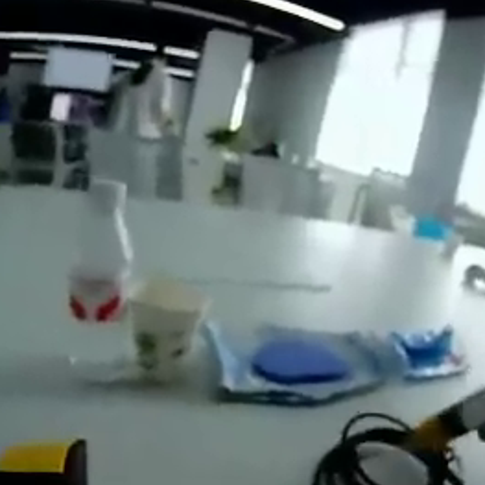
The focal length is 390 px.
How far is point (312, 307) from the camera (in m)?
0.605
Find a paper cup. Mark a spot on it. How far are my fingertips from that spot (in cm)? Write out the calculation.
Where the fingertips would meet: pixel (268, 426), depth ≈ 12.4 cm
Paper cup: pixel (170, 297), depth ≈ 35.9 cm
Ahead = object depth - fingertip depth = 35.9 - 12.4 = 23.5 cm
Right of the fingertips ≈ -9.6 cm
Down from the fingertips ≈ -2.9 cm
Distance = sqrt(ahead^2 + right^2 + down^2) = sqrt(23.5^2 + (-9.6)^2 + (-2.9)^2) = 25.6 cm
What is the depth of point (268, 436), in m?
0.315
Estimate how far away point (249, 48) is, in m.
5.164
